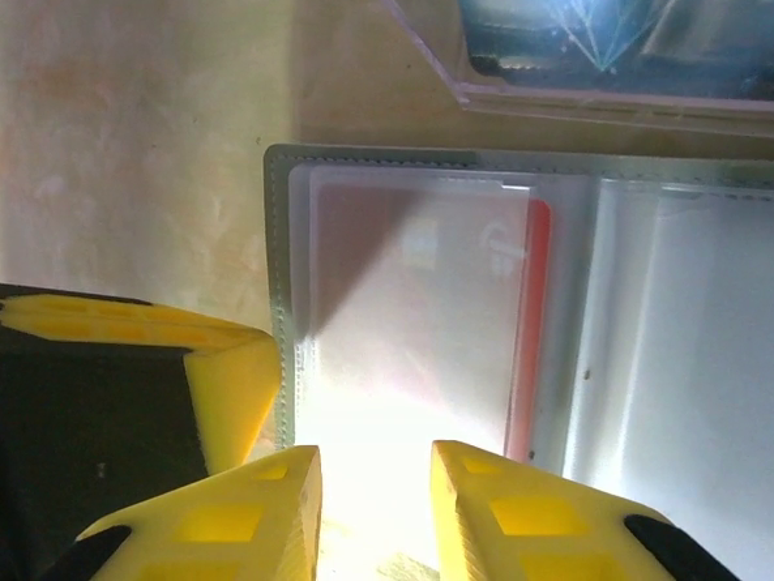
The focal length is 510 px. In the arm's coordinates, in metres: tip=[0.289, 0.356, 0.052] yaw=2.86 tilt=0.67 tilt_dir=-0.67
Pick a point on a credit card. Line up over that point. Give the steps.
Credit card: at (415, 307)
Where the gripper would land: (454, 403)
Gap right in the image ≈ -0.011 m
Gap up in the image ≈ 0.022 m
Image right, in the arm's axes = (cos(yaw), sin(yaw)) = (cos(2.86), sin(2.86)) = (-0.961, 0.278)
Image up, in the arm's axes = (-sin(yaw), cos(yaw)) = (-0.278, -0.961)
Move = gap right × image right + gap up × image up = -0.011 × (-0.961, 0.278) + 0.022 × (-0.278, -0.961) = (0.004, -0.024) m
Goal = tip + move = (0.289, 0.356) + (0.004, -0.024) = (0.293, 0.332) m
Distance to move = √(0.004² + (-0.024)²) = 0.024 m
Lined up to begin with (within 0.02 m)? 0.024 ≥ 0.02, so no
